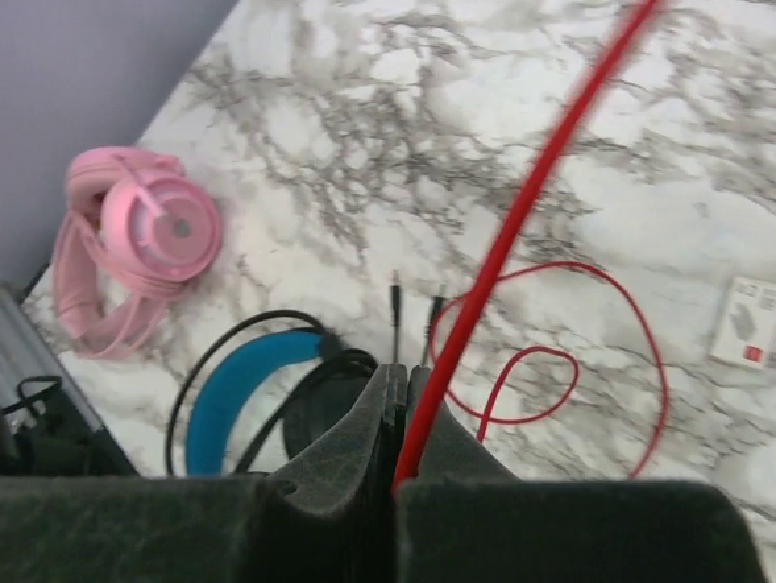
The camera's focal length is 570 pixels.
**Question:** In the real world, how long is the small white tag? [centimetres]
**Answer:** 5.5 cm

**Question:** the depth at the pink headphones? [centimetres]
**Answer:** 49.4 cm

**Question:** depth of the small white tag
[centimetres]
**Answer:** 35.7 cm

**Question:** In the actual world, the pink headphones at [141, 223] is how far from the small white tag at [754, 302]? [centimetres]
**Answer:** 47.9 cm

